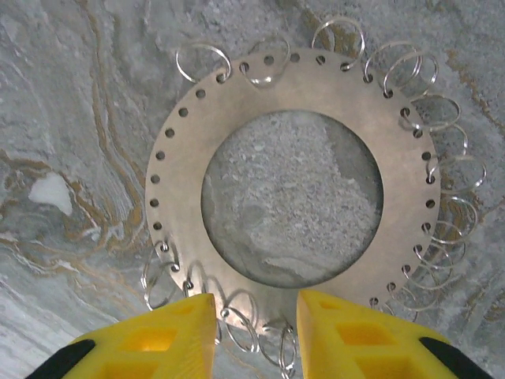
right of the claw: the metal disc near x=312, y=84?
yes

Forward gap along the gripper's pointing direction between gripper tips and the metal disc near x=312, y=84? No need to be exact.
Approximately 8 centimeters.

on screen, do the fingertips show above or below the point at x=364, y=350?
Above.

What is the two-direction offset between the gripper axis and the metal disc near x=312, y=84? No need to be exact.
3 centimeters right, 6 centimeters up.

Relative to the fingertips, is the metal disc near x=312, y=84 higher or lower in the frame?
Higher.

